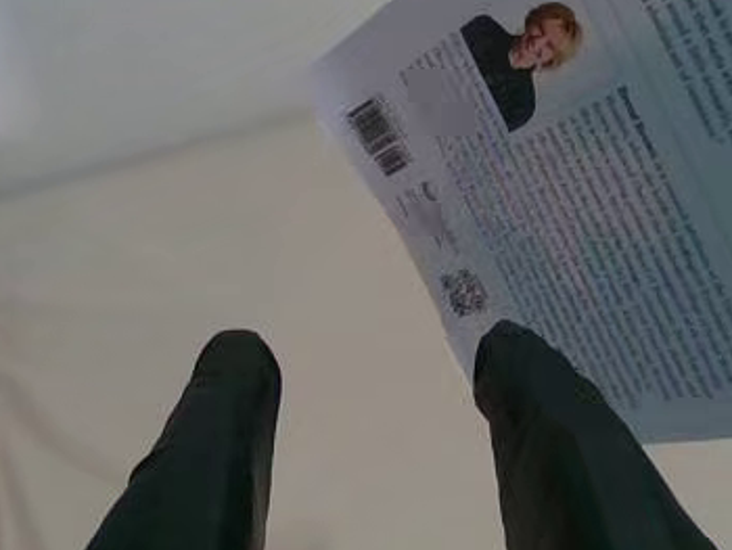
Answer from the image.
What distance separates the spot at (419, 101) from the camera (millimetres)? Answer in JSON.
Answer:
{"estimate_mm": 224}
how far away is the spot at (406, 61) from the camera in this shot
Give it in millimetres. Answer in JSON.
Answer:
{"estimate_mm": 216}
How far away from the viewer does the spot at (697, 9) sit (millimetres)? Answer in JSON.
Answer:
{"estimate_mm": 160}
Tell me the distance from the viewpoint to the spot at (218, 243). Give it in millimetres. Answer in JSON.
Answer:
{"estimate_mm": 807}
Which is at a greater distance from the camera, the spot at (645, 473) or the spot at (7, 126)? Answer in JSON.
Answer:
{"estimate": "spot at (7, 126)"}
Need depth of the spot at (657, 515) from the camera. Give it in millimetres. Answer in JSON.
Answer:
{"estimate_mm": 72}
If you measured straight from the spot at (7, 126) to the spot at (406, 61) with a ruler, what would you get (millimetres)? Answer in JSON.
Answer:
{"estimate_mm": 784}
